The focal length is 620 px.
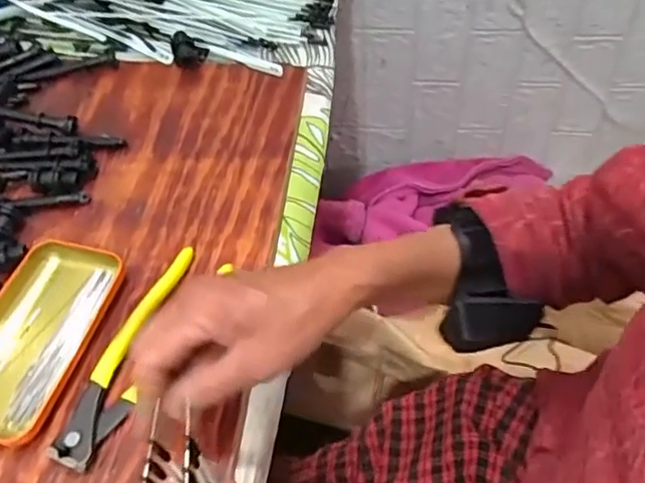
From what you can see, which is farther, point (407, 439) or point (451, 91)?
point (451, 91)

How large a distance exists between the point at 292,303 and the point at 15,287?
24.4cm

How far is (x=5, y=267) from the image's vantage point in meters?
0.49

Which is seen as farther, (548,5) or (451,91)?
(451,91)

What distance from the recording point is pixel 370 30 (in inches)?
35.17

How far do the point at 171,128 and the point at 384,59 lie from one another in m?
0.47

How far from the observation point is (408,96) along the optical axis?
3.309 ft

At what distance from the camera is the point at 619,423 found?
0.27 m

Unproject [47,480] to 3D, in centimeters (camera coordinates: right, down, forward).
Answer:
(-17.1, 14.9, 40.2)

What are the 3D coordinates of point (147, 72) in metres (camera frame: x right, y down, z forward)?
(-0.178, -0.174, 0.633)

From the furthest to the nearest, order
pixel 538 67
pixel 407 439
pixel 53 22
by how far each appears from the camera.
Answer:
pixel 538 67 → pixel 53 22 → pixel 407 439

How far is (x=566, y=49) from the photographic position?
0.90 meters

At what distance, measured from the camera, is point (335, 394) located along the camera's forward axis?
995 mm

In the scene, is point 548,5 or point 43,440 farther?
point 548,5

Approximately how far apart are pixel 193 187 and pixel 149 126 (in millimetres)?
88

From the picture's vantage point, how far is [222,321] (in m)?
0.35

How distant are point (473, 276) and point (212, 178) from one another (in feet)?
0.82

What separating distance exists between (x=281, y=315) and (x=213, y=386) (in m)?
0.06

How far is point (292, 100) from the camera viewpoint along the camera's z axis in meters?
0.58

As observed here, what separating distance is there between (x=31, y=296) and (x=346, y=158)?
0.74 metres

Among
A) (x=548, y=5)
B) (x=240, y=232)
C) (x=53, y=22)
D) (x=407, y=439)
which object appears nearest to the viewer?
(x=240, y=232)

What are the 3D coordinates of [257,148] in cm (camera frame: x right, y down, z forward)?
(-5.8, -8.3, 55.0)

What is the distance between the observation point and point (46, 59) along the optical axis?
2.085ft
